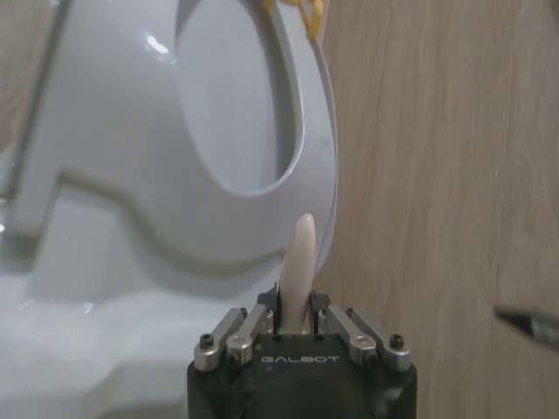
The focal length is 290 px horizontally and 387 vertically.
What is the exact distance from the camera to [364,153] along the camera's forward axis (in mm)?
812

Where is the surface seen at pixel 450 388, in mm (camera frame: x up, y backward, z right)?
(-250, -540, 319)

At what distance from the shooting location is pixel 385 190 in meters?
0.74

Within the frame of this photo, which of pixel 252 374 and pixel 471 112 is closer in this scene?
pixel 252 374

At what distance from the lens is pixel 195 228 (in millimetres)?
329

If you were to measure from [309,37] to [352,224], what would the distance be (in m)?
0.40

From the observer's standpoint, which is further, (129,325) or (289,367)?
(129,325)

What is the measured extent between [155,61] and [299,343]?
25.6cm

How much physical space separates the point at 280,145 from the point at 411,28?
1.908ft

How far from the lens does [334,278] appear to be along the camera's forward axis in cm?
79.0

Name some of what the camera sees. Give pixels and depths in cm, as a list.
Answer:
- white handle (300,254): 20.1 cm

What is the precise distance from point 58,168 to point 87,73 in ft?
0.22

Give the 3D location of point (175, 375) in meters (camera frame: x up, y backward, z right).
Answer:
(-0.119, -0.277, -0.105)

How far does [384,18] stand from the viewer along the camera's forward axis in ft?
2.88

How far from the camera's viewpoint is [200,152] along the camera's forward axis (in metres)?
0.32

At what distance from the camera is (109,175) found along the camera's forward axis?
268 millimetres

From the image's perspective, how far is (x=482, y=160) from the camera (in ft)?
1.94

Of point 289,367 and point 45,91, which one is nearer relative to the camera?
point 289,367
